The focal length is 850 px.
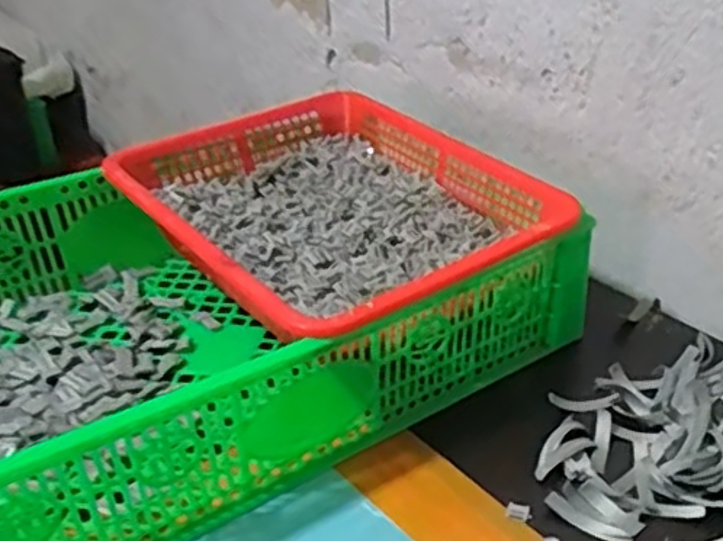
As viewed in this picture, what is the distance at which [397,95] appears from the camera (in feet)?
2.788

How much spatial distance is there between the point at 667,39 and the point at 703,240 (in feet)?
0.478

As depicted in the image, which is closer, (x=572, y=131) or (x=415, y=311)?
(x=415, y=311)

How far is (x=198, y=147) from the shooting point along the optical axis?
0.708m

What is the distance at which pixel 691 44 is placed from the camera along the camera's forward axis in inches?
22.53

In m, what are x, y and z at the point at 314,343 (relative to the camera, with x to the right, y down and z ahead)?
(-0.024, 0.040, 0.471)

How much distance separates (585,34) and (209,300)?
0.350 meters

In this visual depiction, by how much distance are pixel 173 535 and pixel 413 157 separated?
0.363 meters

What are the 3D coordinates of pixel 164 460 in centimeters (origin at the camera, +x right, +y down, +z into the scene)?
(-10.1, 10.0, 45.6)

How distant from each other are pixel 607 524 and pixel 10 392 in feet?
1.233

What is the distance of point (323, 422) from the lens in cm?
51.7

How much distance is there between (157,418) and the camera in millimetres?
435

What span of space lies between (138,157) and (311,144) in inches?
5.64

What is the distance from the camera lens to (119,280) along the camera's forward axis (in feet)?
2.250

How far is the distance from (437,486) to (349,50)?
527mm

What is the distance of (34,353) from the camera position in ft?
1.981

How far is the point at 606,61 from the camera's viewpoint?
2.107 ft

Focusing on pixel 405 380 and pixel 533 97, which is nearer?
pixel 405 380

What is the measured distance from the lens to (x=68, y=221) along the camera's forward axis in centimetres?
67.0

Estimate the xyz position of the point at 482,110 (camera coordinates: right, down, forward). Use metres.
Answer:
(0.109, -0.140, 0.762)
